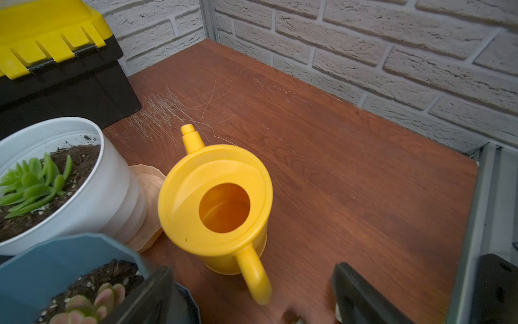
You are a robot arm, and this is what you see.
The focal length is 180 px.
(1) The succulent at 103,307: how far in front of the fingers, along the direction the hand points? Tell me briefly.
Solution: Around 1.6 centimetres forward.
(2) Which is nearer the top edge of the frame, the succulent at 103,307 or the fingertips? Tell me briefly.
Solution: The fingertips are nearer the top of the frame than the succulent at 103,307.
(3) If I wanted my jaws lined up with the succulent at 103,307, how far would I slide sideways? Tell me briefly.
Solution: I'd say 11.6 centimetres to the left.
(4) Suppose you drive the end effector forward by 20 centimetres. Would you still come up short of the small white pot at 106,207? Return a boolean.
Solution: false
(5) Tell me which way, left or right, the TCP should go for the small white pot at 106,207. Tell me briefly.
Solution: Confirmed: left.
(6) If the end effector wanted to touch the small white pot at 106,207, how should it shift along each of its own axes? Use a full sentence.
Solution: It's 14.1 centimetres to the left, 2.2 centimetres down and 7.7 centimetres forward in the gripper's frame.
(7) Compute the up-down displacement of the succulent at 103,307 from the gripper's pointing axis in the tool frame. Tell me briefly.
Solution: Approximately 6.4 centimetres down.
